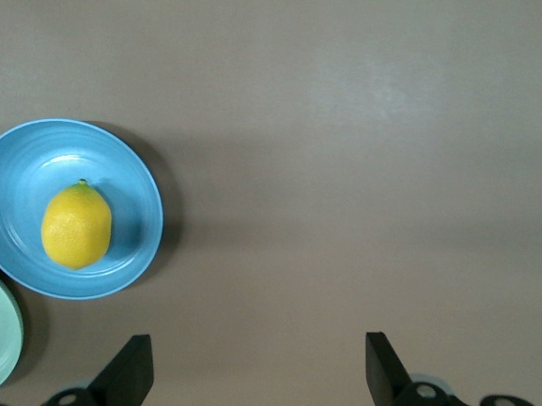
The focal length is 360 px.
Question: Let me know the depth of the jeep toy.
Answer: No jeep toy in view.

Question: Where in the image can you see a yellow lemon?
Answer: [76, 226]

